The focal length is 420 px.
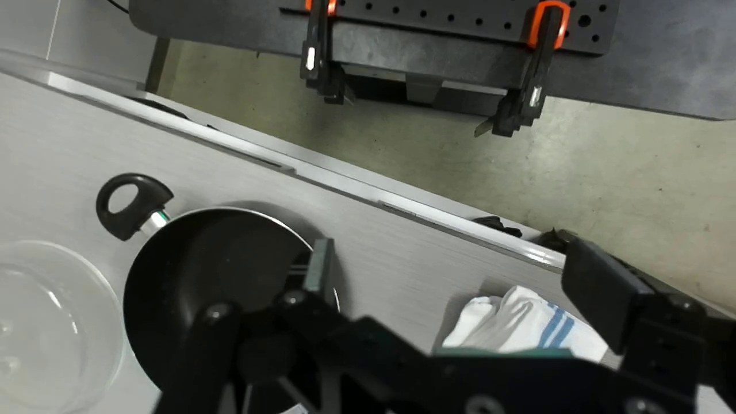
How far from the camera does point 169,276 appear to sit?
52.5cm

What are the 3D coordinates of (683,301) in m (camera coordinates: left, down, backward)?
(-0.086, 0.025, -0.115)

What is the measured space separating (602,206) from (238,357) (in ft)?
4.975

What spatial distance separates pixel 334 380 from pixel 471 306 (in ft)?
1.423

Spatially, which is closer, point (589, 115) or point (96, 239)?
point (96, 239)

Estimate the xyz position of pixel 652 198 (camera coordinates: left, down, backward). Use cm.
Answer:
(-91.4, -3.3, -136.2)

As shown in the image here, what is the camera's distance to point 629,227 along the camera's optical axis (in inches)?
54.42

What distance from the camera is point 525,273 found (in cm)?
51.1

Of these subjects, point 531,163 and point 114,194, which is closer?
point 114,194

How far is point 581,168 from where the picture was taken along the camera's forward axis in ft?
4.535

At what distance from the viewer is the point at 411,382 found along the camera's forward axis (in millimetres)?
80

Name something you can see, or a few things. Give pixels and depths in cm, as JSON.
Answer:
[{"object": "black pot", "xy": [213, 265], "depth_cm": 55.3}, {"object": "blue-striped cloth", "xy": [532, 328], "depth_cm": 48.6}]

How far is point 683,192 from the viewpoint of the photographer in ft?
4.419

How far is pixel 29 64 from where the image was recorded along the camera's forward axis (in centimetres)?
102.7

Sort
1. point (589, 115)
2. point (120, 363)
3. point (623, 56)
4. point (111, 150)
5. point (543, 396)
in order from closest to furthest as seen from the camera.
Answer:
point (543, 396) → point (623, 56) → point (111, 150) → point (120, 363) → point (589, 115)

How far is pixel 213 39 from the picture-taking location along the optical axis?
437 mm

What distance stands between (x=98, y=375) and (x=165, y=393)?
64.5cm

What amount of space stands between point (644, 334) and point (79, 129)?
25.74 inches
